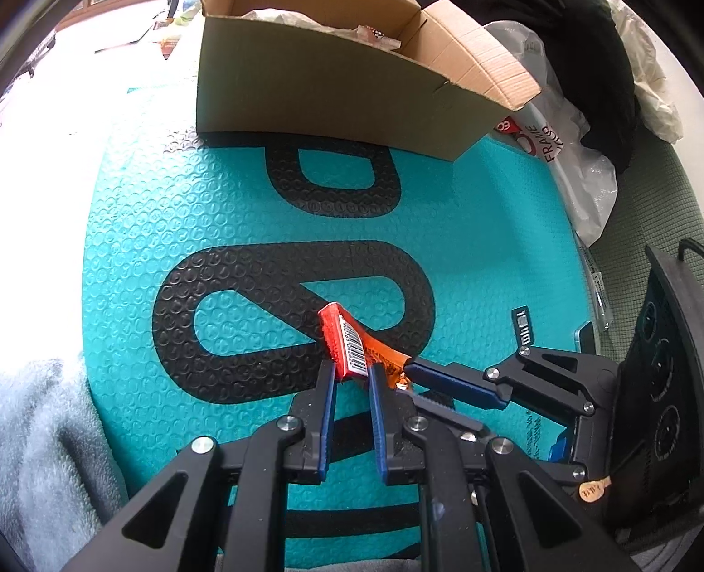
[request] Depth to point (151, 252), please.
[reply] 12.0 centimeters.
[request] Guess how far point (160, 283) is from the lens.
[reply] 11.9 centimeters.
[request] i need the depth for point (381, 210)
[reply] 18.8 centimeters.
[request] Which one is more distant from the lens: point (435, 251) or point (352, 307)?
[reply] Point (435, 251).
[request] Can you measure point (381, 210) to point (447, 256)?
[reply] 6.1 centimeters.
